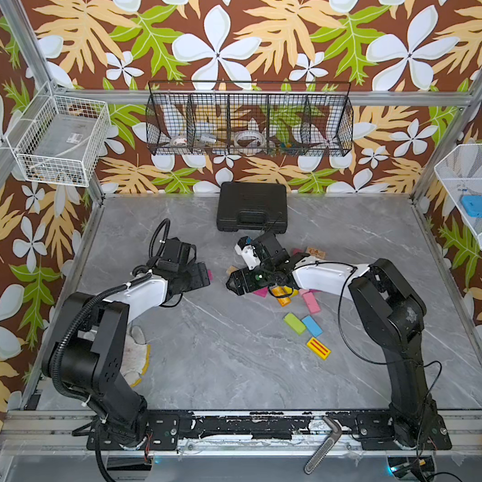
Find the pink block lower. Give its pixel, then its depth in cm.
(313, 307), 94.2 cm
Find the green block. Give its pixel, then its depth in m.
(293, 322), 0.917 m
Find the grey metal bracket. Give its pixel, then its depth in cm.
(335, 430), 75.2 cm
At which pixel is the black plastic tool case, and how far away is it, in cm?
(260, 206), 114.4 cm
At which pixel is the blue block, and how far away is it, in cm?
(315, 330), 90.6 cm
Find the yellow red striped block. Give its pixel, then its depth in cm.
(324, 352), 87.2 cm
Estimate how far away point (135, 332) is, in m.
0.902
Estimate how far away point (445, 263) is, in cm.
110.4
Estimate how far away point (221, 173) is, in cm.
119.8
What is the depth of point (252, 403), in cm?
80.0
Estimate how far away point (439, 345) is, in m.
0.886
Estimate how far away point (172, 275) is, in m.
0.713
